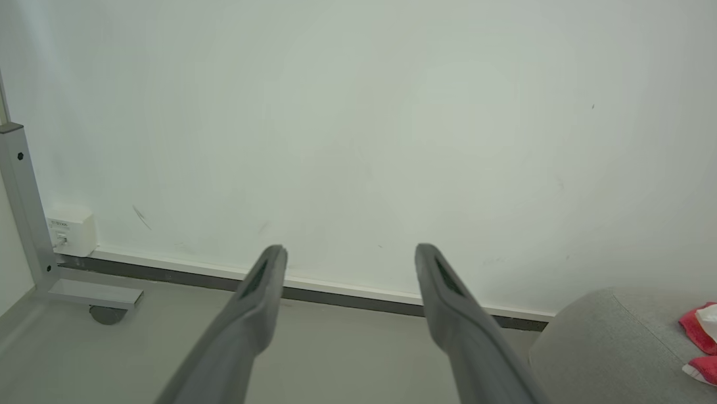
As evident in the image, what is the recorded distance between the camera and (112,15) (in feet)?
1.719

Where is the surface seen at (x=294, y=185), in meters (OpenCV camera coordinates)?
(-0.134, -0.033, 0.677)

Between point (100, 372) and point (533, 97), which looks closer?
point (100, 372)

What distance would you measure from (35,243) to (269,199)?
425 mm

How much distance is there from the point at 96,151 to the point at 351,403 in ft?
2.336

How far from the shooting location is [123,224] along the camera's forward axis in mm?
677

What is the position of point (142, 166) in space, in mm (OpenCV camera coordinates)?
(-438, -74, 630)

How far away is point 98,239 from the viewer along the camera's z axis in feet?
2.241

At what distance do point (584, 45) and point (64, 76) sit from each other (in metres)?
0.952

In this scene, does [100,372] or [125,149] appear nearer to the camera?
[100,372]

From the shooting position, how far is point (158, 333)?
2.018 ft

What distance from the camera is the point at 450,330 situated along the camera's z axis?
0.078m

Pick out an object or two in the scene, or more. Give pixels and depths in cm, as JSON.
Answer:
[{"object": "seat", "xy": [619, 366], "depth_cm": 47.8}]

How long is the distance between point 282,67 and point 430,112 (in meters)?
0.289

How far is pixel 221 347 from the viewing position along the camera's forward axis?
0.066m

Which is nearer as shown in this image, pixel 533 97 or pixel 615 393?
pixel 615 393

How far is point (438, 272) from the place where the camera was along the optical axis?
0.294ft

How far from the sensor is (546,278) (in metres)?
0.847
